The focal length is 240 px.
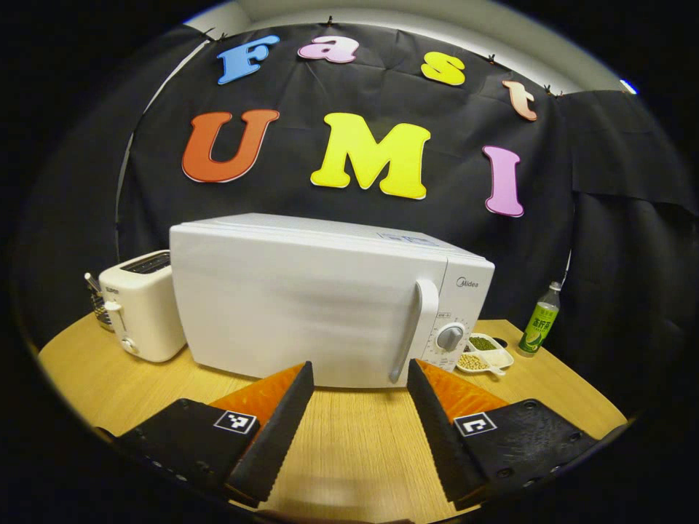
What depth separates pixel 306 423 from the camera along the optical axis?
0.716 feet

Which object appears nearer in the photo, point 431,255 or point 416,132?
point 431,255

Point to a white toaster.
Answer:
[140, 306]

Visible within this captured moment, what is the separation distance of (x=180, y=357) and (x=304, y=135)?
67.4 cm

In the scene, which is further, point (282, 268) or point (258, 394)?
point (282, 268)

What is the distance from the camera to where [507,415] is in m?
0.056

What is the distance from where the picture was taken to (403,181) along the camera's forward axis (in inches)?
24.31

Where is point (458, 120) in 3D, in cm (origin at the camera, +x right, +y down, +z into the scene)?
(35.1, -54.3, 57.6)

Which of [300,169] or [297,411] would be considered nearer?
[297,411]

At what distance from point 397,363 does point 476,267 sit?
16.4 cm

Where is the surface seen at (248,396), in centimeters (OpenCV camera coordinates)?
(-5.3, 7.7, 9.2)

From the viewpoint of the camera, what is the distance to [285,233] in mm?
227

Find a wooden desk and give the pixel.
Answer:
(354,444)

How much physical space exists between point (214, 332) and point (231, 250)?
0.129 meters

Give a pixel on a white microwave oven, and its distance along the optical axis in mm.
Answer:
[311, 298], 238 mm

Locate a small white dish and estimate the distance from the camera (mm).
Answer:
(486, 355), 380 mm

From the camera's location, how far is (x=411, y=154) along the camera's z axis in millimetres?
604

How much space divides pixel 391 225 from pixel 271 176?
0.376m

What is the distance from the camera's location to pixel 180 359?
272 mm

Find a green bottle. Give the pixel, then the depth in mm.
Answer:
(541, 324), 352 mm

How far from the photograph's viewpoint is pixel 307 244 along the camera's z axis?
0.726ft

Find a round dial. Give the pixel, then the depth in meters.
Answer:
(449, 338), 0.260 meters

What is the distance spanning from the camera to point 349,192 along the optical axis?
2.028ft
